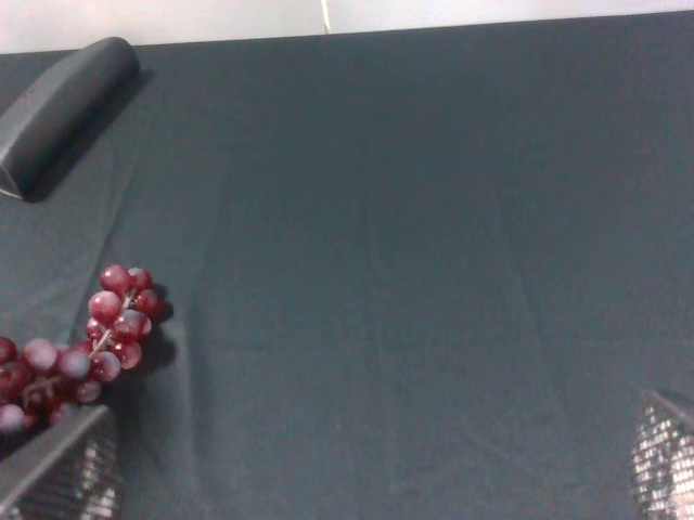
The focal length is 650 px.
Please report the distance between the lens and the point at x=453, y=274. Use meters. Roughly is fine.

0.45 m or so.

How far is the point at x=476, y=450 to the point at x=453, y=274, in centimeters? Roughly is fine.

I'd say 13 cm.

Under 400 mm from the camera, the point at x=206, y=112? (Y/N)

N

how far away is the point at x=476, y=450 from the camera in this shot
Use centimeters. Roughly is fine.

About 36 cm from the camera.

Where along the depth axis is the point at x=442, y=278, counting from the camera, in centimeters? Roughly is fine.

The point at x=442, y=278 sits about 45 cm away.

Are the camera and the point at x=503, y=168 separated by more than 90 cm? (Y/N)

N

